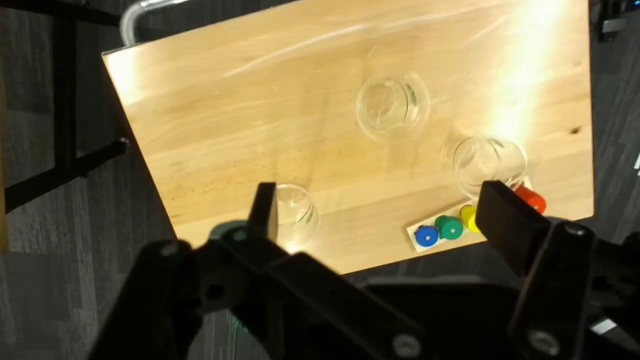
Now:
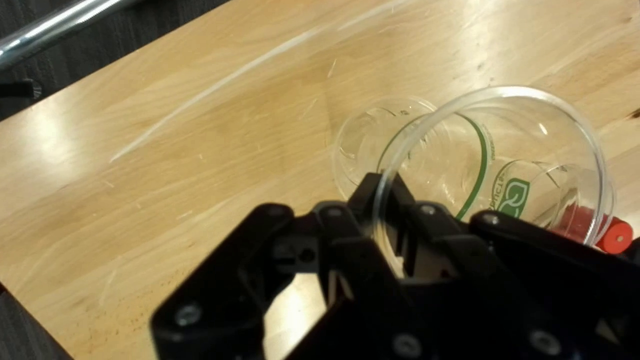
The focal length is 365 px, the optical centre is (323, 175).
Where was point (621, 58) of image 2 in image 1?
[569, 89]
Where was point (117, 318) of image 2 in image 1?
[196, 181]
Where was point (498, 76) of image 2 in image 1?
[481, 81]
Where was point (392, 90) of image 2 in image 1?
[407, 74]
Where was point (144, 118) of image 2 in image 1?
[249, 55]
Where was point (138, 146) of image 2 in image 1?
[240, 72]
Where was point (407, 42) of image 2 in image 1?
[424, 45]
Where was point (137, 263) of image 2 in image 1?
[218, 148]
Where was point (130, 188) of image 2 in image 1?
[228, 97]
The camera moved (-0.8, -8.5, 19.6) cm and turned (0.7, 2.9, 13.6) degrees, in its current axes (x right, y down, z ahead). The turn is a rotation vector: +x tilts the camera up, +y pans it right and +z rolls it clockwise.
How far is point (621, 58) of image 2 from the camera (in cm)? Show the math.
In image 1: (569, 89)
Lens distortion: small
Corrected for the turn = (569, 89) rotated by (-0.7, -2.9, -13.6) degrees = (517, 45)
Shift in x = 517 − 621 = -104 px
Pixels from centre = 517 − 323 = 194 px
Depth = (focal length × move right − pixels from centre × move ahead) / shift = (365 × (-0.8) − 194 × 19.6) / (-104) = (-292 − 3802.4) / (-104) = -4094.4 / (-104) = 39.4 cm
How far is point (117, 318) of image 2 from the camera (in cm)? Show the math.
In image 1: (196, 181)
Lens distortion: small
Corrected for the turn = (196, 181) rotated by (-0.7, -2.9, -13.6) degrees = (181, 218)
Shift in y = 218 − 318 = -100 px
Pixels from centre = 218 − 175 = 43 px
Depth = (focal length × move down − pixels from centre × move ahead) / shift = (365 × (-8.5) − 43 × 19.6) / (-100) = (-3102.5 − 842.8) / (-100) = -3945.3 / (-100) = 39.5 cm
